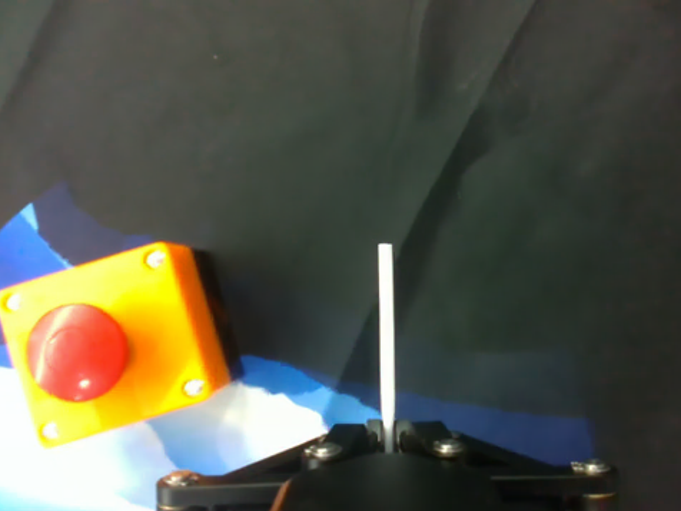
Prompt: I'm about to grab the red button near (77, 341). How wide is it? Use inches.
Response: 1.5in

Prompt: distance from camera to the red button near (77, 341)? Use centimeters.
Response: 25.6cm

